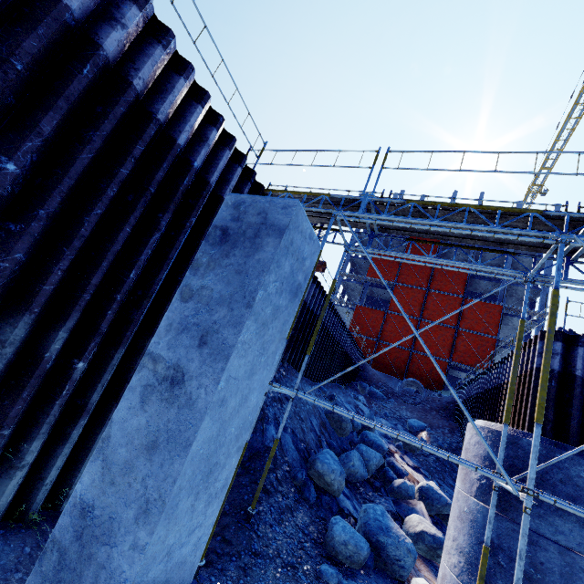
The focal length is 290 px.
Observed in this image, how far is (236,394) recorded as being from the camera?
5.85 feet

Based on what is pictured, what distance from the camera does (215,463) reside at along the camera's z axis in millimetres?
1746

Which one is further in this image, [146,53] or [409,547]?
[409,547]

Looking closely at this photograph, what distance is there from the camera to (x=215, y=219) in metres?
2.13

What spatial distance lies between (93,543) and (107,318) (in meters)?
3.91

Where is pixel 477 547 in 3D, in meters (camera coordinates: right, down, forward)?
(3.61, 4.98, 5.68)

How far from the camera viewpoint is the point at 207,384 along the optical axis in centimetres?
162

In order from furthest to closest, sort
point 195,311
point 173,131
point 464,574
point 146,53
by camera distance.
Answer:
point 464,574, point 173,131, point 146,53, point 195,311

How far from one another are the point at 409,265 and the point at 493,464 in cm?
3500

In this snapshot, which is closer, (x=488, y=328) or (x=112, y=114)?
(x=112, y=114)

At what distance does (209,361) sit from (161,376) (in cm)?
33

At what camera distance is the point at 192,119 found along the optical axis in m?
5.32

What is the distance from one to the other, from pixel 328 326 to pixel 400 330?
2358cm

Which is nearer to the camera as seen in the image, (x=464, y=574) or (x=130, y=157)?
(x=130, y=157)

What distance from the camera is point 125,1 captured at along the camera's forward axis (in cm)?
405

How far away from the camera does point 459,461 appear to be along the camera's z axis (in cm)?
410

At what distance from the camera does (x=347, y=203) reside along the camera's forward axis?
706 centimetres

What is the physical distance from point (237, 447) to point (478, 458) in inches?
270

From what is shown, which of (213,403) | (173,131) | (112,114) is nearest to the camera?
(213,403)

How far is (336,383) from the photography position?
18906mm

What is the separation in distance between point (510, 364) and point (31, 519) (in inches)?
579

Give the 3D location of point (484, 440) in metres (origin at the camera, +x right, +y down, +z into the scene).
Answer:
(2.67, 2.06, 4.06)

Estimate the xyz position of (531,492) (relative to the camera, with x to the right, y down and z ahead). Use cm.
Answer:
(305, 255, 372)
